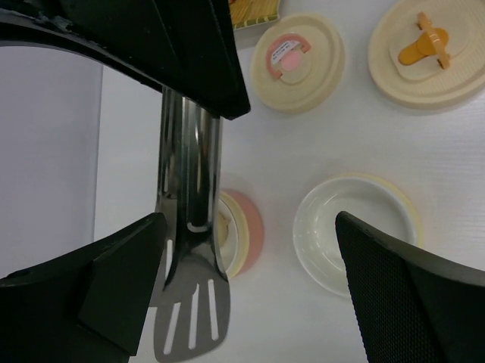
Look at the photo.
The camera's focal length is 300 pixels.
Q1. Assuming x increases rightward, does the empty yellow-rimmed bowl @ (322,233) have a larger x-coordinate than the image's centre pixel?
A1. yes

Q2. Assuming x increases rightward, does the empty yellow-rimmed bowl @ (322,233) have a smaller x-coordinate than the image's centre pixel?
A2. no

